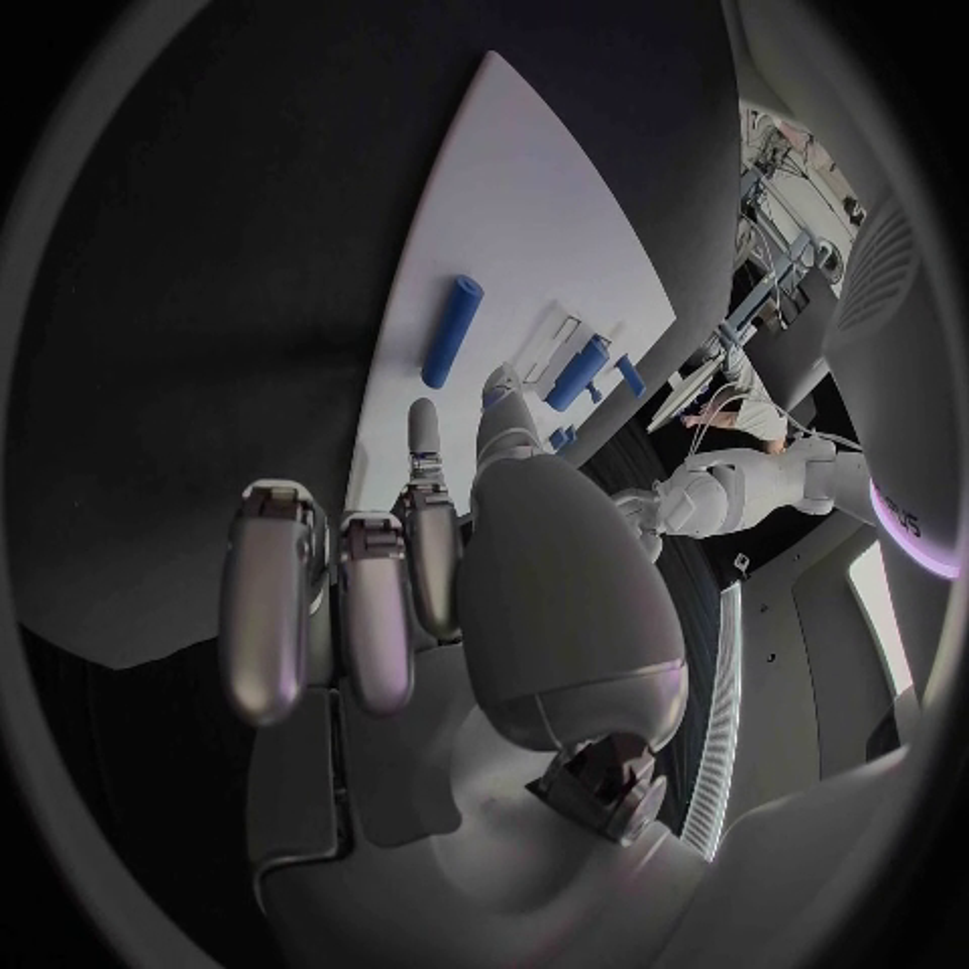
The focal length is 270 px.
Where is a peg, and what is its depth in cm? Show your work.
Location: (451, 330)
Opposite edges: (426, 383), (472, 282)
Size in pixels = sqrt((472 - 426)^2 + (383 - 282)^2) = 111 px
Actual size: about 4.9 cm
Depth = focal length * actual size / size in pixels = 270 * 4.9 / 111 = 11.9 cm
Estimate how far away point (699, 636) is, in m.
1.687
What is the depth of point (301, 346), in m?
0.101
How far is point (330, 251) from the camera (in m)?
0.079
